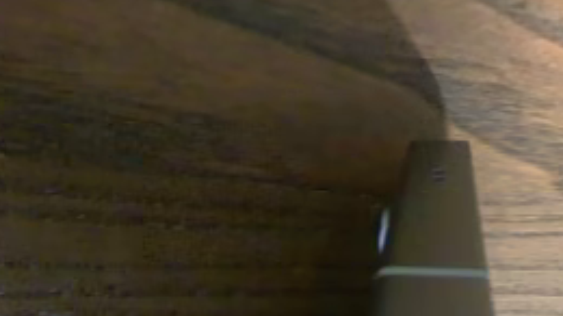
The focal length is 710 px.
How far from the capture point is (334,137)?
0.311 ft

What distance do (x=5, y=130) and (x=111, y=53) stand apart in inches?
0.53

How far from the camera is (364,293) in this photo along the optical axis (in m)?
0.10

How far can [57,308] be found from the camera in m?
0.09

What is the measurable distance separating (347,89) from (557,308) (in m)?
0.06

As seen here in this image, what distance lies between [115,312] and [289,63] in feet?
0.12

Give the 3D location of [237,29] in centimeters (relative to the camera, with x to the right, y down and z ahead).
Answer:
(-0.5, -1.5, 8.8)

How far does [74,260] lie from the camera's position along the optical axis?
8.6cm

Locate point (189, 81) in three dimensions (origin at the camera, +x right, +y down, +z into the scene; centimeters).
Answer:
(-1.0, -0.9, 8.7)

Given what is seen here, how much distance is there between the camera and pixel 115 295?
0.290ft

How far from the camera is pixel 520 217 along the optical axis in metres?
0.11

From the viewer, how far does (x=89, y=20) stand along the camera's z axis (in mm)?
82

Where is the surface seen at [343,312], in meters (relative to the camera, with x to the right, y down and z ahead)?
(0.009, 0.022, 0.101)

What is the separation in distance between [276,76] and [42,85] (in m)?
0.03

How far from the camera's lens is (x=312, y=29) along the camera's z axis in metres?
0.09

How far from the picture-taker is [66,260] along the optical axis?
0.09 meters
